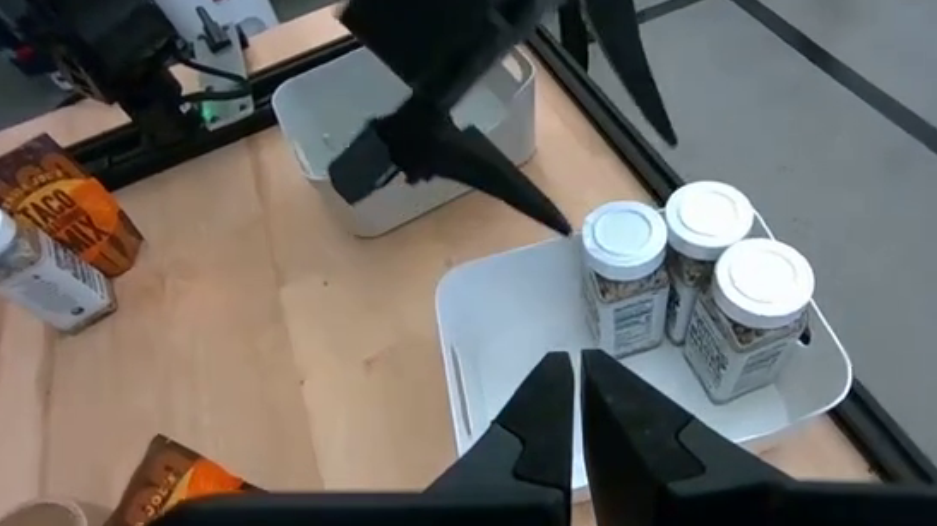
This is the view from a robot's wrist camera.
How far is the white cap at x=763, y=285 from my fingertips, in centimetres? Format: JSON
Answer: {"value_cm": 18}
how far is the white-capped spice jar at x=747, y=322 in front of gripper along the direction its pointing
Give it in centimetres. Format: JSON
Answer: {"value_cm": 14}
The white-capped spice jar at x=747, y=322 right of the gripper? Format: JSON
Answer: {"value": true}
